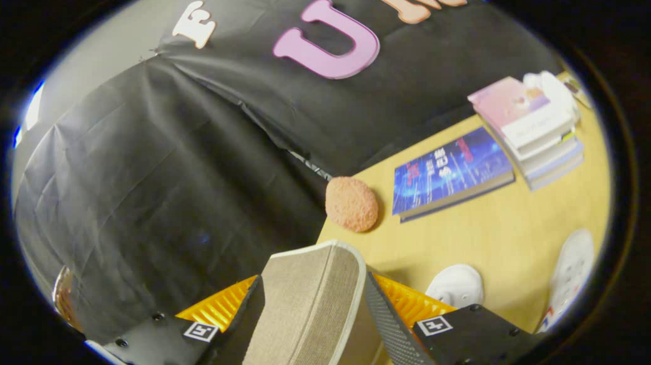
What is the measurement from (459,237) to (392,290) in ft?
0.798

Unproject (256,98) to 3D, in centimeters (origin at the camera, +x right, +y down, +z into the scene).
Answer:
(-27.5, -39.9, 73.7)

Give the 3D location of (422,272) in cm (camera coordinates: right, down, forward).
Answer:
(16.0, 16.3, 27.5)

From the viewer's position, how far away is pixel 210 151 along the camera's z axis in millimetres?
651

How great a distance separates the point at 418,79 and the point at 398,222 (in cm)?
53.3

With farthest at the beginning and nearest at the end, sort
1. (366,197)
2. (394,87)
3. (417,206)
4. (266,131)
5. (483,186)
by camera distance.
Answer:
(266,131) → (394,87) → (366,197) → (417,206) → (483,186)

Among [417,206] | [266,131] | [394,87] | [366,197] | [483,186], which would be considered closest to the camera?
[483,186]

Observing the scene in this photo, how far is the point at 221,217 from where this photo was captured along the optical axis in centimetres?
57.9

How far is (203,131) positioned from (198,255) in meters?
0.510

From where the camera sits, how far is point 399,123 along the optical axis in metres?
0.705

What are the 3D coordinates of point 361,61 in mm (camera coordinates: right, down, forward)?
(121, -462, 556)

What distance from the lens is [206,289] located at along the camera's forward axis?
1.505ft

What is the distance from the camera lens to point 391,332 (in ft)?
0.230

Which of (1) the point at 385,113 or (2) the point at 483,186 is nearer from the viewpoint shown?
(2) the point at 483,186

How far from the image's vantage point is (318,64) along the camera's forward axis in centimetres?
59.8

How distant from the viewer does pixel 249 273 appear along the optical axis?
559 mm

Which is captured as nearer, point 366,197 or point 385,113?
point 366,197

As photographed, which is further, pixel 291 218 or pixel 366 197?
pixel 291 218

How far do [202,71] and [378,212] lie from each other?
982 millimetres

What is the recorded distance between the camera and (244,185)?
671 millimetres

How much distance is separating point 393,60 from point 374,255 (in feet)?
2.133

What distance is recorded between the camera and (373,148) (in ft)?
2.711

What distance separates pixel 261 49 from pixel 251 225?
740mm
